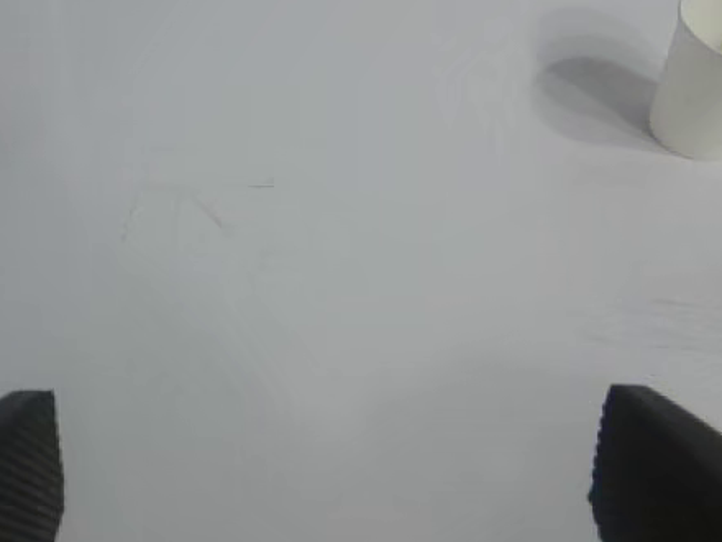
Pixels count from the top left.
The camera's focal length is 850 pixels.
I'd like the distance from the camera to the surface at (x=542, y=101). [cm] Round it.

54 cm

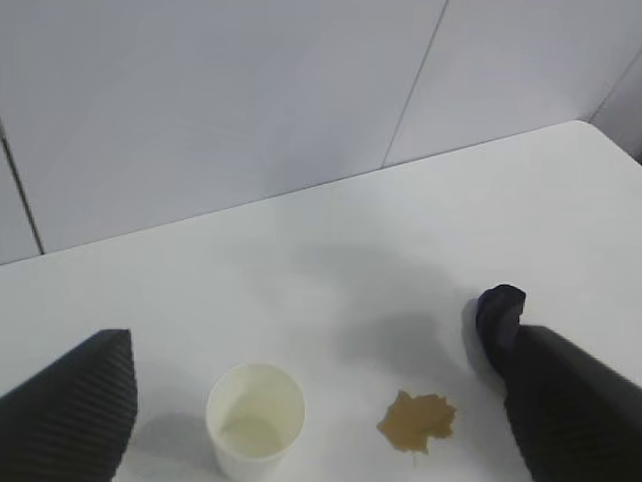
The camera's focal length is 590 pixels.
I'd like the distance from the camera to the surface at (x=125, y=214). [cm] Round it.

55 cm

